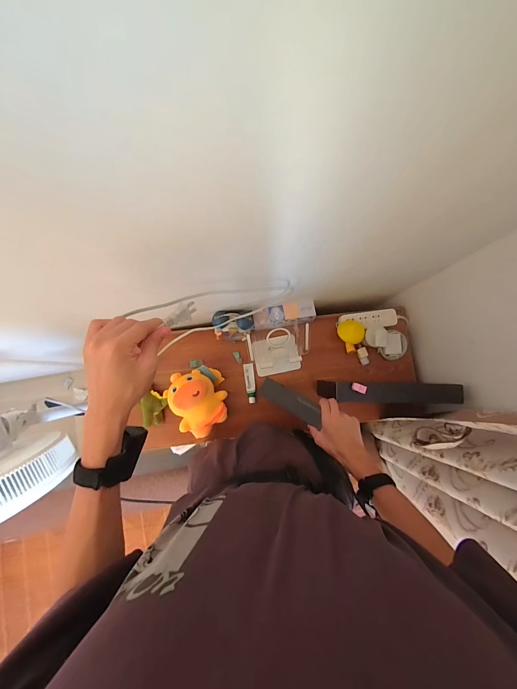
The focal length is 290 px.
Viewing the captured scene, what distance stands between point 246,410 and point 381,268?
0.575 m

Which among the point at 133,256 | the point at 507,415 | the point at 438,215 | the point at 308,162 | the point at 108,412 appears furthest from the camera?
the point at 133,256

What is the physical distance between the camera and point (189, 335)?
889mm

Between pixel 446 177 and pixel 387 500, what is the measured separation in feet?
2.198

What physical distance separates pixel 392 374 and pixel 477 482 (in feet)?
1.187

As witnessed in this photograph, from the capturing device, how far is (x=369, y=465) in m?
0.569

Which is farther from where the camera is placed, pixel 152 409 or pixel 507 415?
pixel 152 409

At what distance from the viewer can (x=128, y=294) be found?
2188 millimetres

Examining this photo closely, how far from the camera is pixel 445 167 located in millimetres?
594

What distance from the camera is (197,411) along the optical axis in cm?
76.2

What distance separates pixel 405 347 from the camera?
88.2cm

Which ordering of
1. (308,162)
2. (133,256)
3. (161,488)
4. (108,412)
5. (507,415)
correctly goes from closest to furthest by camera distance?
1. (108,412)
2. (507,415)
3. (308,162)
4. (161,488)
5. (133,256)

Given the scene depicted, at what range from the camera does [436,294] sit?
2.522ft

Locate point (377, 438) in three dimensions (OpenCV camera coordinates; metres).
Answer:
(0.468, 0.368, 1.136)

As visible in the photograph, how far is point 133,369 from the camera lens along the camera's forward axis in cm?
35.7

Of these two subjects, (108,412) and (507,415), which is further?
(507,415)

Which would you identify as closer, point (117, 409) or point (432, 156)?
point (117, 409)

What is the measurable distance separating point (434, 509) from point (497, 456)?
305 mm

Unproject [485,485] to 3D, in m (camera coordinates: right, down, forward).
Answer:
(0.465, 0.286, 0.587)

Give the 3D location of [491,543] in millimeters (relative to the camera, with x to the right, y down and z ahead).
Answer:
(453, 385, 562)

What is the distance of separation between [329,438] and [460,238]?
0.532 metres

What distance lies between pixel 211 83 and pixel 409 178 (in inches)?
25.60

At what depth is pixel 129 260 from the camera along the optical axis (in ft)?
6.739
